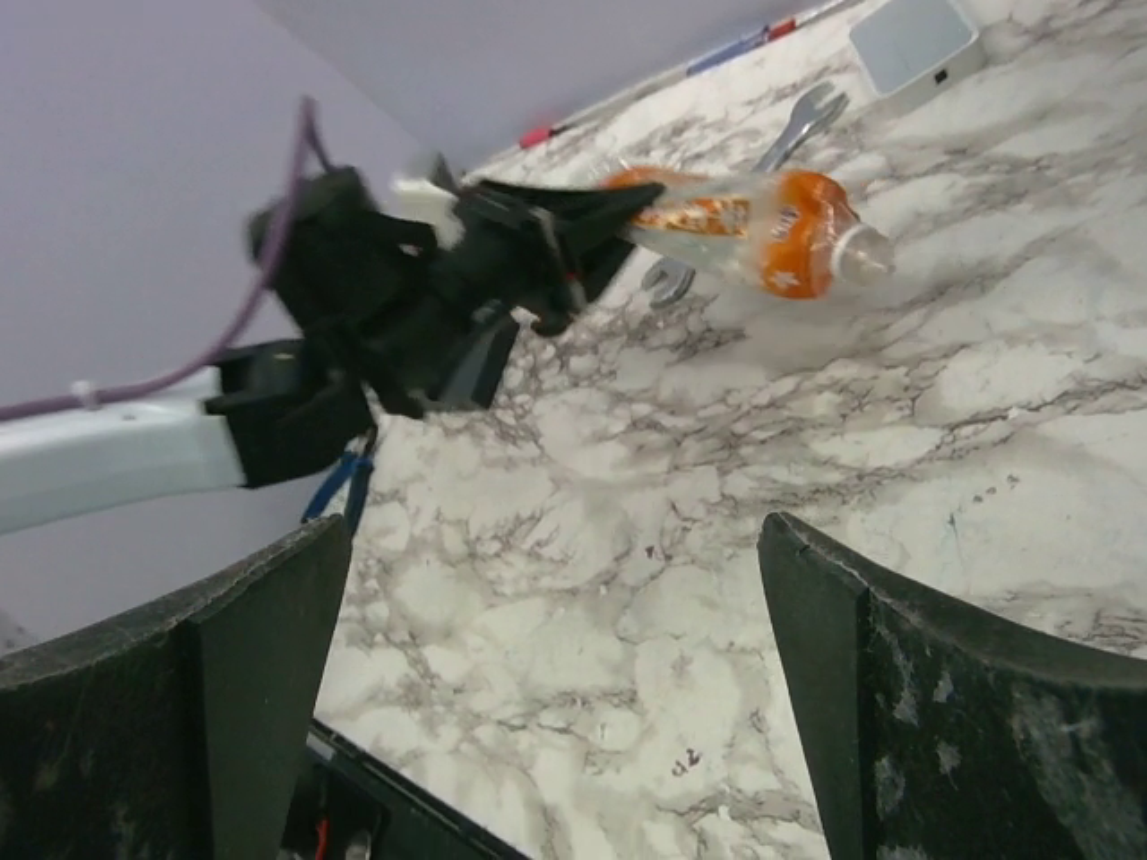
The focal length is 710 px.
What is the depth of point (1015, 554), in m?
0.338
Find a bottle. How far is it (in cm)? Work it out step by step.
Position in the image: (782, 233)
Opposite edges: (630, 230), (885, 236)
Size in the image = √((885 - 630)² + (236 - 230)²) = 255 px
Physical size ≈ 14.8 cm
Distance = focal length · physical size / size in the image = 710 · 14.8 / 255 = 41.2 cm
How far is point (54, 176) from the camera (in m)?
0.710
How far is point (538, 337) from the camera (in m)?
0.694
